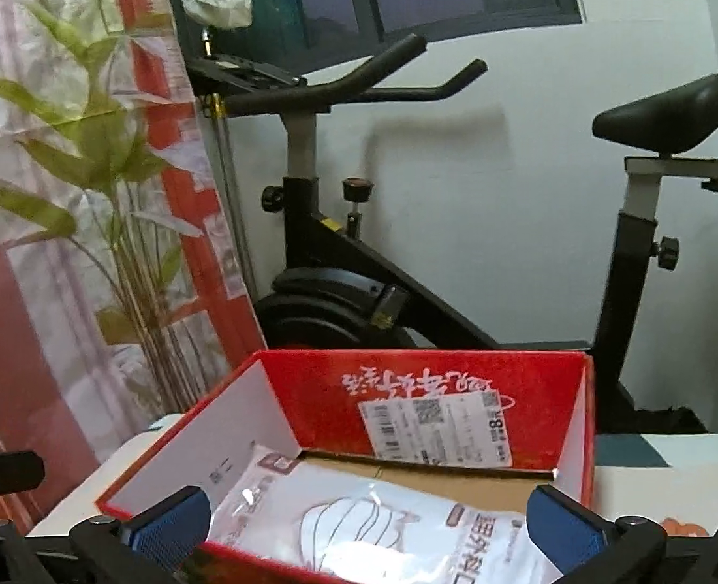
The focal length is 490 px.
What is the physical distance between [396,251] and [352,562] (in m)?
0.911

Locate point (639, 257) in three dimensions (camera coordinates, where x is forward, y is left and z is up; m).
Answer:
(0.657, -0.425, 0.068)

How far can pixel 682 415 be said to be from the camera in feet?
3.016

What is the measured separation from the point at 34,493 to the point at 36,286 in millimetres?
249

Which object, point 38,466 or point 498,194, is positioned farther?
point 498,194

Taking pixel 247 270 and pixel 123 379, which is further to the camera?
pixel 247 270

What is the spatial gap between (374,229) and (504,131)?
387mm

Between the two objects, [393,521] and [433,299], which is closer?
[393,521]

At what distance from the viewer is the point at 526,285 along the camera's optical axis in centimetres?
103.5

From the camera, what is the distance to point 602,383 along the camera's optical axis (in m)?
0.756

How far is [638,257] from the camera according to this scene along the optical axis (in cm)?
65.8

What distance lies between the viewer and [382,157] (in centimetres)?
108.7

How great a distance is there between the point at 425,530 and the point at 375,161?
3.011 ft

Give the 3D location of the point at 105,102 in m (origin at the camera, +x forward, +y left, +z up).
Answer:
(0.583, 0.352, 0.279)

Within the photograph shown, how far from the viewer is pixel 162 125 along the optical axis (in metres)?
0.680

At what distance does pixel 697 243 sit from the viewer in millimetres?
841

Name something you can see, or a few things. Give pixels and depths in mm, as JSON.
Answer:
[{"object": "face-mask packet", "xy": [392, 545], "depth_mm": 297}, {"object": "red cardboard box", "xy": [425, 395], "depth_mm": 395}]

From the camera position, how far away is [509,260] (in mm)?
1035
